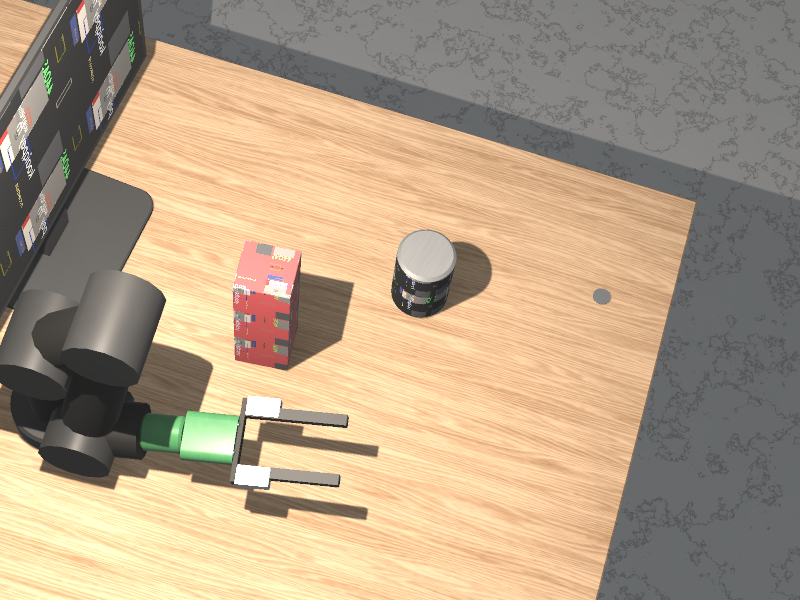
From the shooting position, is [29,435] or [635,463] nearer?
[29,435]

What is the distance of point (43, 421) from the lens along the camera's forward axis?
1.939 meters

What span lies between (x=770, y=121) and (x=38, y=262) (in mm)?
1810

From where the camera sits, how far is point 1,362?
5.792 ft

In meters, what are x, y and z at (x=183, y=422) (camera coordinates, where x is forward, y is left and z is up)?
(1.892, 0.254, -0.144)

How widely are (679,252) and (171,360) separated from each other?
0.687m

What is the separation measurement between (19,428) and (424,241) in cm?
54.3

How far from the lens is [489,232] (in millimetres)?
2146

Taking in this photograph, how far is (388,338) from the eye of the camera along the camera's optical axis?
2.066 m

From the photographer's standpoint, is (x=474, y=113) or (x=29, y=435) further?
(x=474, y=113)

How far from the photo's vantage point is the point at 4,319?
2.036 m

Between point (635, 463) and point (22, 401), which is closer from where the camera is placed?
point (22, 401)

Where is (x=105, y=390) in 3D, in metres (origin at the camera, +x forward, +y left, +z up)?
(1.775, 0.324, -0.100)

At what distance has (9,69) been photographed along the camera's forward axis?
7.216ft

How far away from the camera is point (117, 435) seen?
1879 mm

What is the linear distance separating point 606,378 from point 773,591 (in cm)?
102.2

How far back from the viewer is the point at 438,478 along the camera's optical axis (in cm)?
198.8
